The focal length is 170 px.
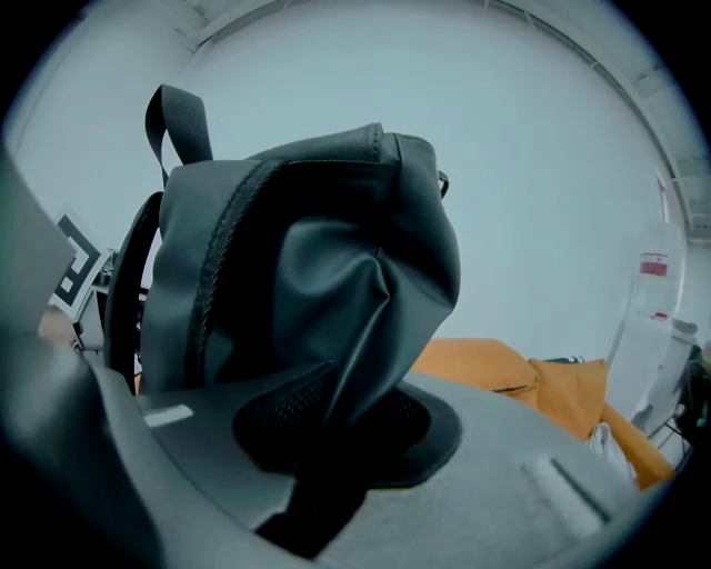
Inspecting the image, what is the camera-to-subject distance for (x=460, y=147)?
0.337m

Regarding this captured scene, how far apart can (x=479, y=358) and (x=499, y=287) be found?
8.40 inches

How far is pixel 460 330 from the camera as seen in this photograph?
40.9 centimetres

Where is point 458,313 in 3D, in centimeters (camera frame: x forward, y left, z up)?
(40.5, -28.1, -8.4)

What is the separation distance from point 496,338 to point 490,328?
4.2 cm

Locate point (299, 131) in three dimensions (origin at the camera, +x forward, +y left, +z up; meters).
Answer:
(0.401, 0.168, 0.468)

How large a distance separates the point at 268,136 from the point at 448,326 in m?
0.812

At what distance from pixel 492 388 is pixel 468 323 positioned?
18.8cm

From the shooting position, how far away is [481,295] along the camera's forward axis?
1.275ft

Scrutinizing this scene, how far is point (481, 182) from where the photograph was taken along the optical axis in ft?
1.129

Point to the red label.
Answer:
(652,267)

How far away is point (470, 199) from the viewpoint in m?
0.358

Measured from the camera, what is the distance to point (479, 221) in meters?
0.363

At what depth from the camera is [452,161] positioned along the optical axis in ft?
1.145

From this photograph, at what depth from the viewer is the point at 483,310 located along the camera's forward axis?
1.287 feet

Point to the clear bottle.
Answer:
(652, 291)

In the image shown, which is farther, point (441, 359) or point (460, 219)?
point (460, 219)
